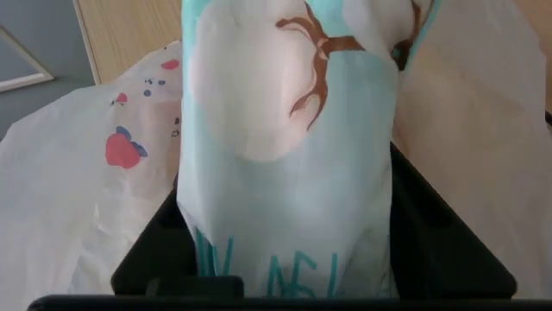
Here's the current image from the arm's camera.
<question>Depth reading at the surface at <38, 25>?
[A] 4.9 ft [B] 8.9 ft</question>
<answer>[A] 4.9 ft</answer>
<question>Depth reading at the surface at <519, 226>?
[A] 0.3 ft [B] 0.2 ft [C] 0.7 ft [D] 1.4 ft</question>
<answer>[C] 0.7 ft</answer>
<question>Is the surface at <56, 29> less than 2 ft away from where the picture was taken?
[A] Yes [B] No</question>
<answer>[B] No</answer>
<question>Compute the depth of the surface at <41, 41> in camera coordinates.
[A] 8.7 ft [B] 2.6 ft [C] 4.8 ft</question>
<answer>[C] 4.8 ft</answer>
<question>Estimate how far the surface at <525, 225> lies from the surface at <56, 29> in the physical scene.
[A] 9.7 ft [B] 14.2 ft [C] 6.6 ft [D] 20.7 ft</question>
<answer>[C] 6.6 ft</answer>
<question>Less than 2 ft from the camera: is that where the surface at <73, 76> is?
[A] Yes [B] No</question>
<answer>[B] No</answer>
